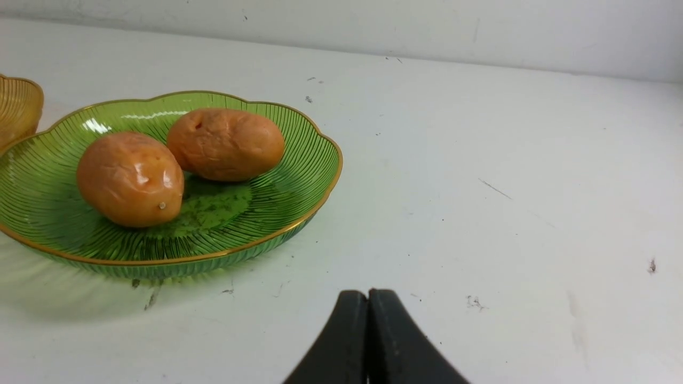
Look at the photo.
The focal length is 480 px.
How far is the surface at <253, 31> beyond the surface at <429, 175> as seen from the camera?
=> 294 mm
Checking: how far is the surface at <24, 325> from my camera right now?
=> 285 mm
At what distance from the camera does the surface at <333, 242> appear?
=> 368 mm
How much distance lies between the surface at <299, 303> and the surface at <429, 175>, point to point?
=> 204 mm
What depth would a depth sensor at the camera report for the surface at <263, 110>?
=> 462 mm
